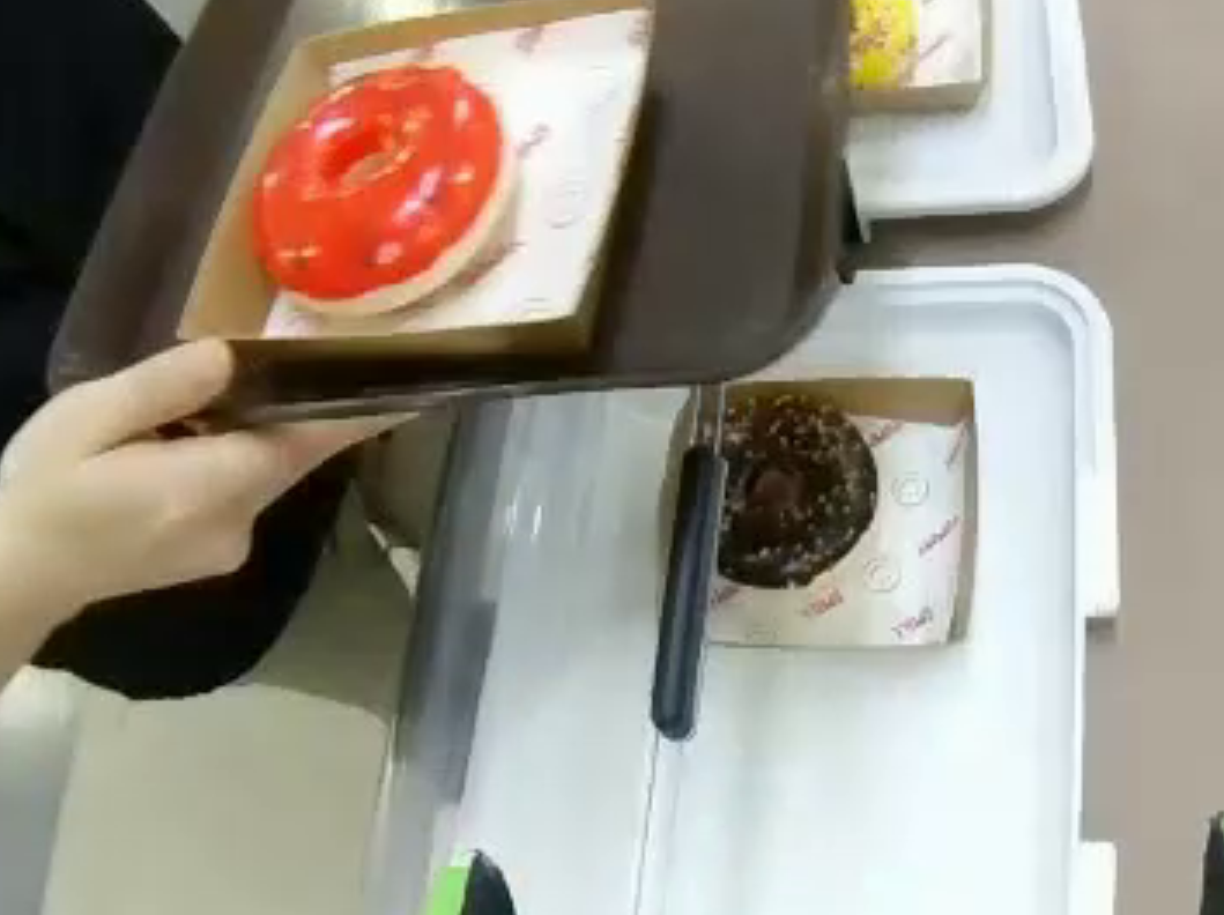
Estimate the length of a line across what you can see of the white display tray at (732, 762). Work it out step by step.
Actual span: about 27.7 cm
Opposite edges: (471, 758), (1081, 769)
Span in the image = sqrt((1081 - 471)^2 + (769 - 758)^2) = 610 px
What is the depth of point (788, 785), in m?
0.541
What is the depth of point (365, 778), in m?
1.535
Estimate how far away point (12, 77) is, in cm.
51.0
